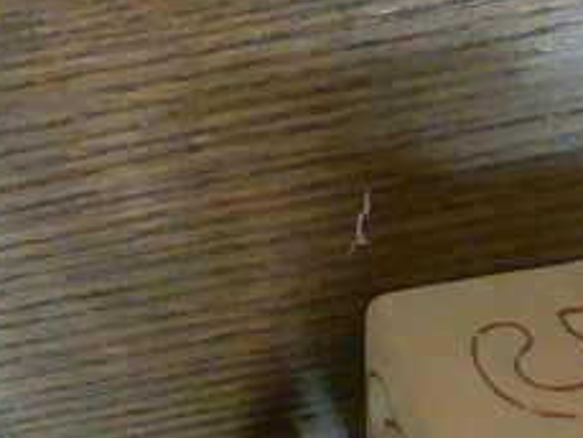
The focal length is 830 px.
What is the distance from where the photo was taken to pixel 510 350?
0.241 feet

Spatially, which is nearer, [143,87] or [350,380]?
[143,87]

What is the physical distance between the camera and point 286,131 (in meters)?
0.07

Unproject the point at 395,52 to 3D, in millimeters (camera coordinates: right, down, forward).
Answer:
(8, -14, 69)

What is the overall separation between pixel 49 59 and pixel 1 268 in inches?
0.81

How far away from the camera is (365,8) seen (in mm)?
66

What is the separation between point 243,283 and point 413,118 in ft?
0.07

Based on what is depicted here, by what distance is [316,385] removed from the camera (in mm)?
88

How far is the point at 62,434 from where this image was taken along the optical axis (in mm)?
85

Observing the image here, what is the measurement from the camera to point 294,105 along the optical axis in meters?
0.07

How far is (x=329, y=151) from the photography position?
0.07 m

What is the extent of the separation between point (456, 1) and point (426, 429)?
0.03 meters

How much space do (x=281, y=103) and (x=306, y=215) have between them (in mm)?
11

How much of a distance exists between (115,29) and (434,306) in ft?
0.13

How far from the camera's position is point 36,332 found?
0.255 ft

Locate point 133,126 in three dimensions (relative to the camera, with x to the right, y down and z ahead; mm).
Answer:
(-13, -8, 68)

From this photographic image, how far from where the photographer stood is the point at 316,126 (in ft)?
0.23

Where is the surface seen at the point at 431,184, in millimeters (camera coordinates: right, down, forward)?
(13, -3, 77)
